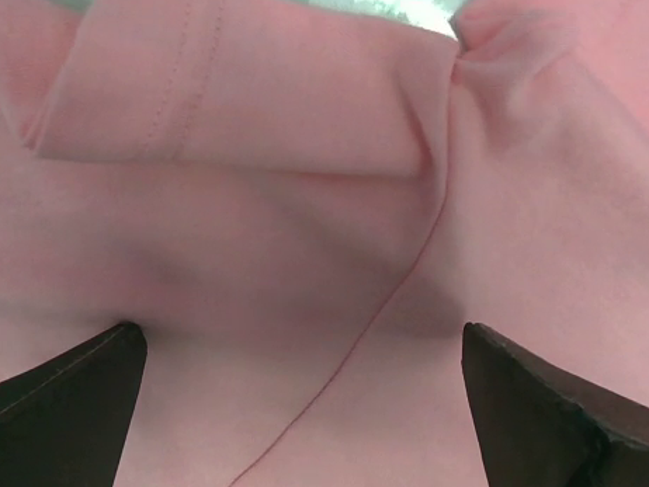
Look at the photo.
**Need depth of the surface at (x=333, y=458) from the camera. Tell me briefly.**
171 mm, roughly.

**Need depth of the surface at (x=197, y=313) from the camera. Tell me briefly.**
149 mm, roughly.

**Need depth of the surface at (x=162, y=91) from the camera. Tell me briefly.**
118 mm, roughly.

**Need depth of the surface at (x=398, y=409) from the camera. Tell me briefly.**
166 mm, roughly.

